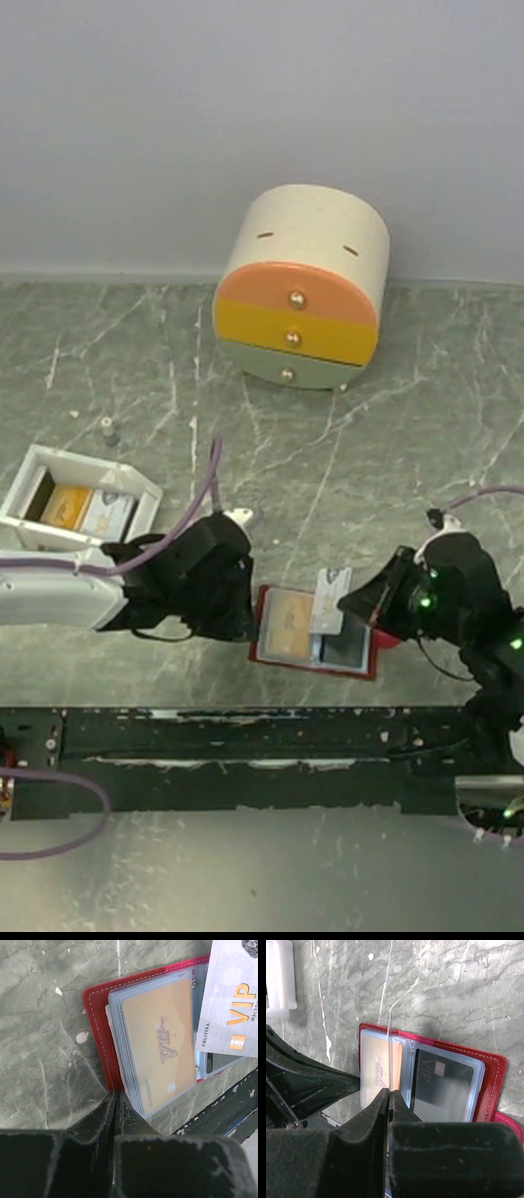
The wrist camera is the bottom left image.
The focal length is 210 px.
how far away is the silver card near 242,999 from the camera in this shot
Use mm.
127

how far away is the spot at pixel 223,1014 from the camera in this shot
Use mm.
135

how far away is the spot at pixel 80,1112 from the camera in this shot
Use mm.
148

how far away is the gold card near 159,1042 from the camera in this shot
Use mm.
141

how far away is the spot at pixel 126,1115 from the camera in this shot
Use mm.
97

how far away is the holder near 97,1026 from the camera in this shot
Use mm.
124

